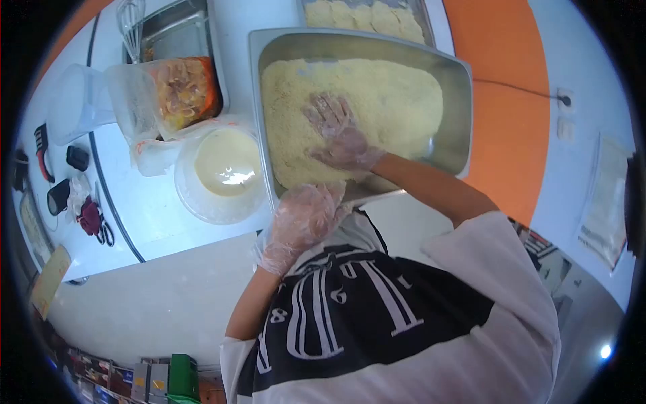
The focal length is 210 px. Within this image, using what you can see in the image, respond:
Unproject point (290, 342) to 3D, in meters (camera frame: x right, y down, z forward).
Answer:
(-0.043, 0.164, 0.202)

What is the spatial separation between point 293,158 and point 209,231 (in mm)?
275

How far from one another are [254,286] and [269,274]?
39mm

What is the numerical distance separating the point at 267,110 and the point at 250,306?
36.7 cm

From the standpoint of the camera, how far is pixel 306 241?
0.332 metres

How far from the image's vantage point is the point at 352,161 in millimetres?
433

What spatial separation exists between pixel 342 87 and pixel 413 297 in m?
0.428

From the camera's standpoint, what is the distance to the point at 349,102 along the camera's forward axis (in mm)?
422

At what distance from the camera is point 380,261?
321 mm

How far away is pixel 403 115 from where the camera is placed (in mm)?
450

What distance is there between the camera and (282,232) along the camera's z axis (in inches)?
12.72

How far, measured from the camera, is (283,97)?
373 millimetres

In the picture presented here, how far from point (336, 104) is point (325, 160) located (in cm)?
12.6

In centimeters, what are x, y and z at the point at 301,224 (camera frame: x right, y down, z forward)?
(-3.9, 3.2, 31.7)

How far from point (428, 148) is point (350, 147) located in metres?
0.299

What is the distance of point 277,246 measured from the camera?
32.5 cm

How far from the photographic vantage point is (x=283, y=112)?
37.9 centimetres

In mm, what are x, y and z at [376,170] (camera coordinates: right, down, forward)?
(99, -69, 404)
